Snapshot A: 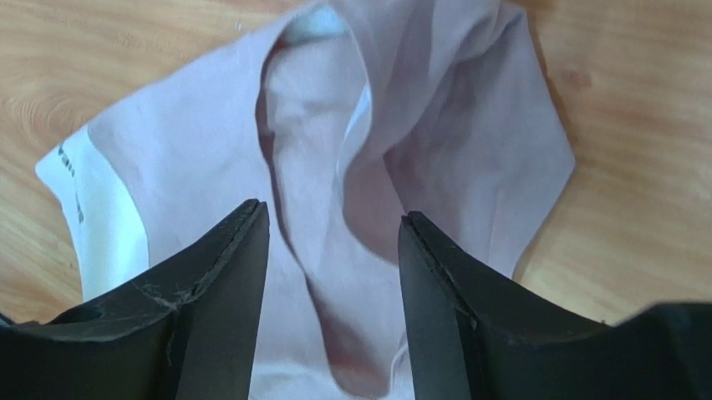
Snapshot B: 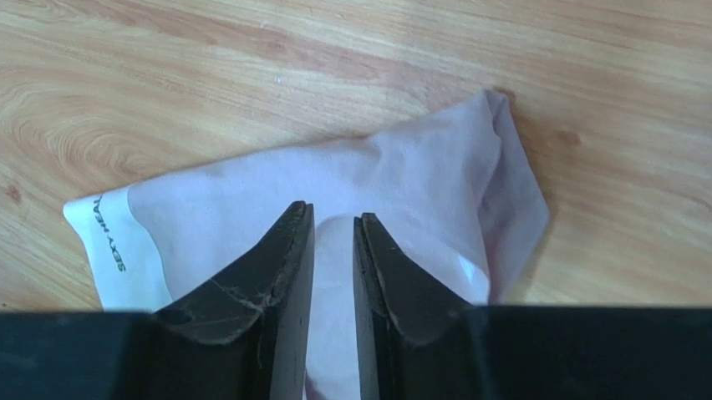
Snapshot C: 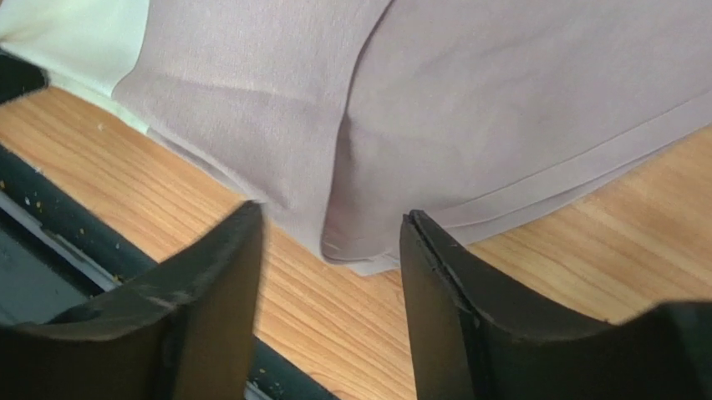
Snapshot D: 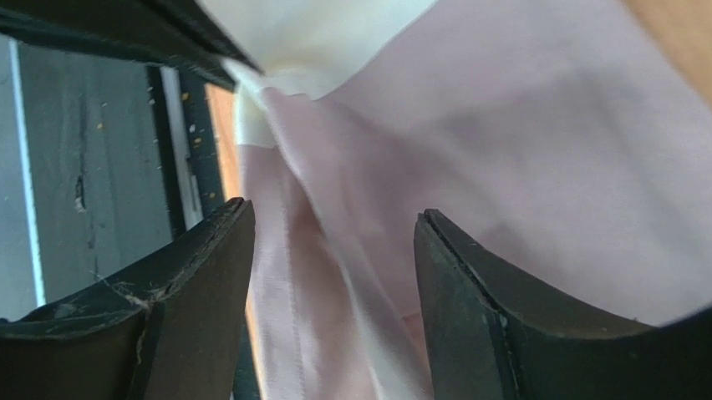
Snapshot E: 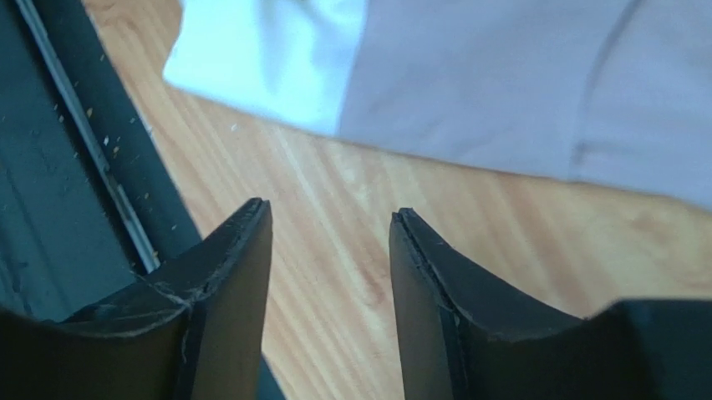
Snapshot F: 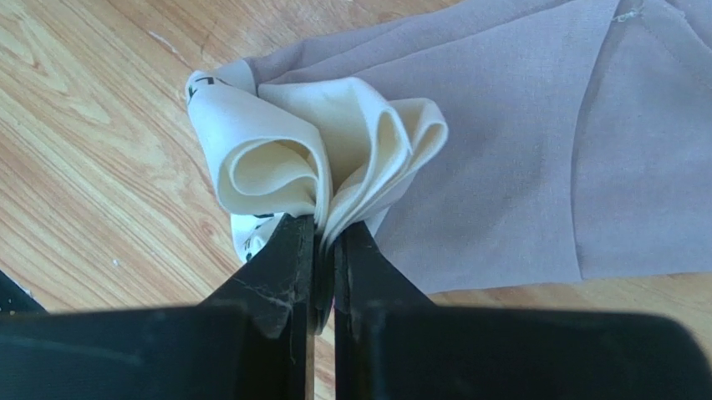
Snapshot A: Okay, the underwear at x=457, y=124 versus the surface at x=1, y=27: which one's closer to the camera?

underwear at x=457, y=124

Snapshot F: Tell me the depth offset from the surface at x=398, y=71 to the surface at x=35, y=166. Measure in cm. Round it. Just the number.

4

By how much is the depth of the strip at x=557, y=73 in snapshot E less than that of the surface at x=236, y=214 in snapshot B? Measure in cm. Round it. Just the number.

8

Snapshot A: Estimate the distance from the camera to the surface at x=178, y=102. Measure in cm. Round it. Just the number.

24

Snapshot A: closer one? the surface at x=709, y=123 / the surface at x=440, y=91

surface at x=709, y=123

